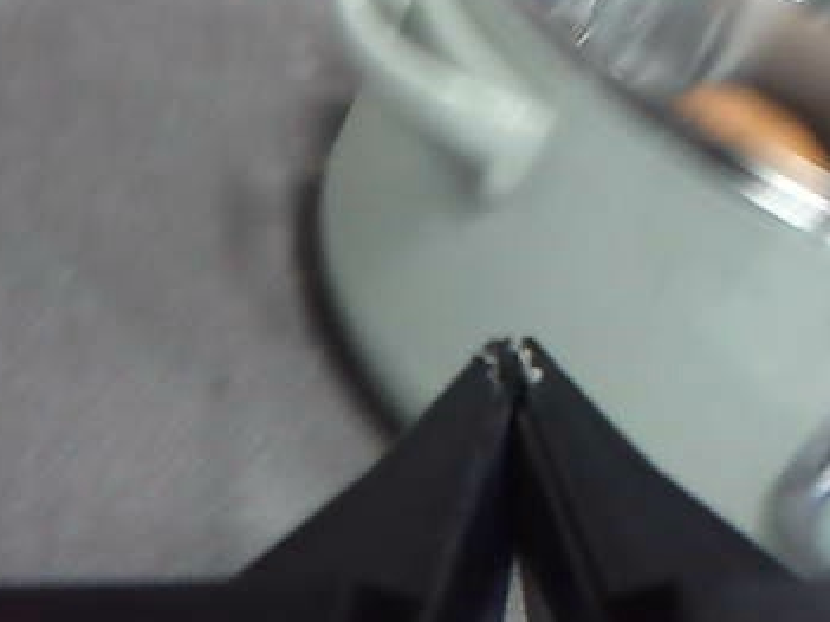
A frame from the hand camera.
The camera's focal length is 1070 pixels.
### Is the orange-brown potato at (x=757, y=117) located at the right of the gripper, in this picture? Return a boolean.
true

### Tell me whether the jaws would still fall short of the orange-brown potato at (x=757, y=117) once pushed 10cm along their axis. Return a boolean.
true

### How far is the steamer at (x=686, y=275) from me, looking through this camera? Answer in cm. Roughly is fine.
about 24cm

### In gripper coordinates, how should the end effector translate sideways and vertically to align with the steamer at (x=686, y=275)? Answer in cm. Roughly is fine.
4cm right, 4cm down

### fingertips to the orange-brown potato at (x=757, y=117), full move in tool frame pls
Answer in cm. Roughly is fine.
8cm right, 4cm down, 22cm forward

